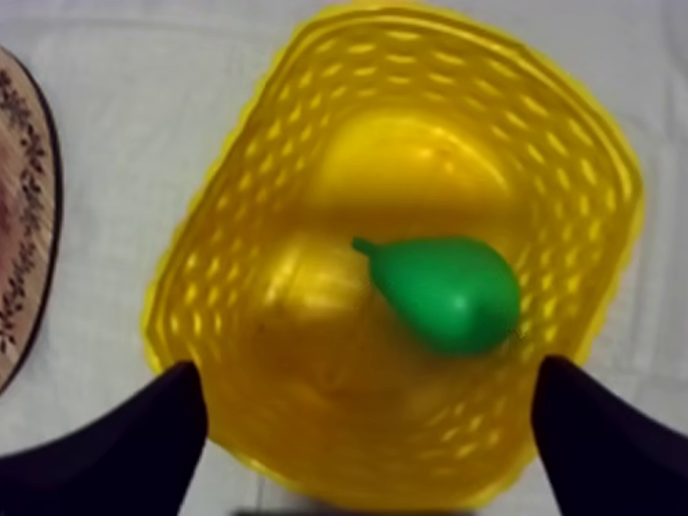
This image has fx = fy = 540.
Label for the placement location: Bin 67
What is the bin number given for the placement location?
Bin 67.

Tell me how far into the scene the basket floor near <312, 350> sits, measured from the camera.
About 30.8 cm.

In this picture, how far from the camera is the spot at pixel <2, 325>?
About 30.6 cm.

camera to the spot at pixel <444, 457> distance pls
About 23.5 cm.

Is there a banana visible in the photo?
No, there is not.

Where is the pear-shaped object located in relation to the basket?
The pear-shaped object is inside the basket.

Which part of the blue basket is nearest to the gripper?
The basket is yellow, not blue.

